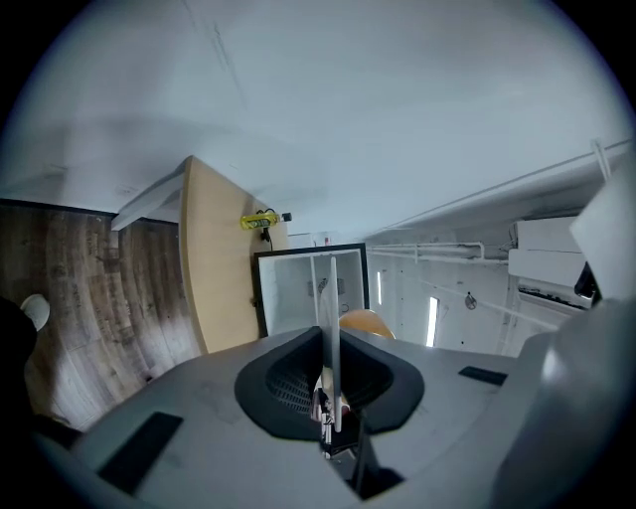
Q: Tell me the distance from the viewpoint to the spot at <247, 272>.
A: The spot at <247, 272> sits 55.6 centimeters from the camera.
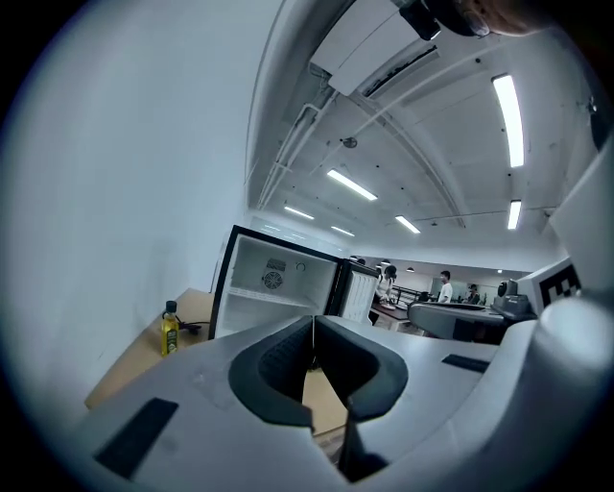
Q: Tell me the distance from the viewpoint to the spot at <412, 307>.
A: The spot at <412, 307> sits 14.2 centimeters from the camera.
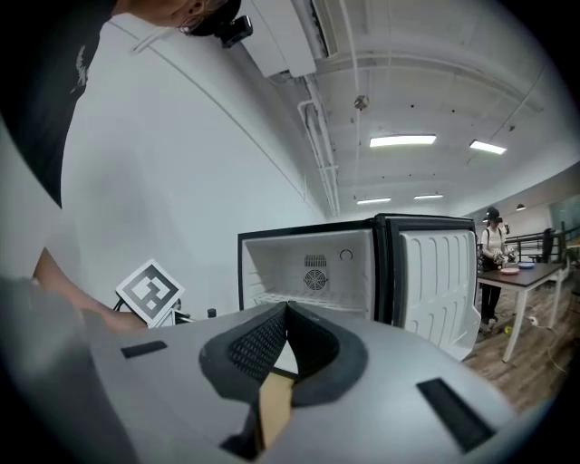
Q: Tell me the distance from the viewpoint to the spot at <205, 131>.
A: The spot at <205, 131> sits 56.0 centimeters from the camera.
